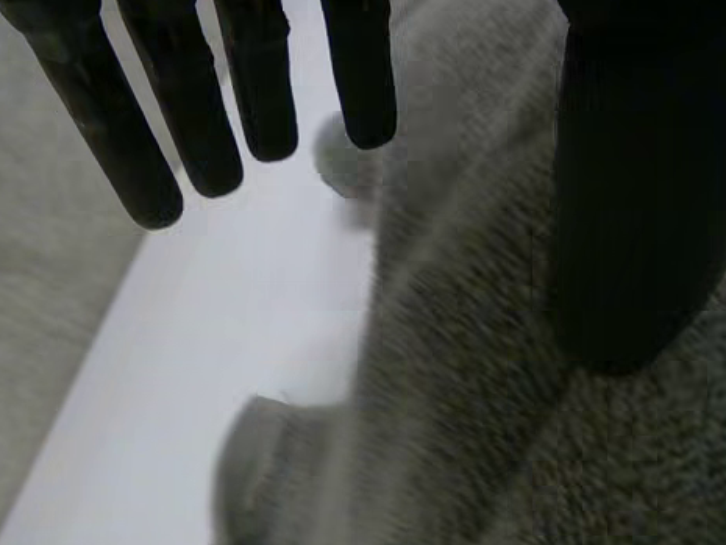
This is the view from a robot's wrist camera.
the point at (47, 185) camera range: 58.5 cm
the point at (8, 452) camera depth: 51.9 cm
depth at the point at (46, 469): 50.5 cm
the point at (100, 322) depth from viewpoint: 59.0 cm
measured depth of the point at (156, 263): 57.5 cm
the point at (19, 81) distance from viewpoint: 58.6 cm
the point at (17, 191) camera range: 56.6 cm
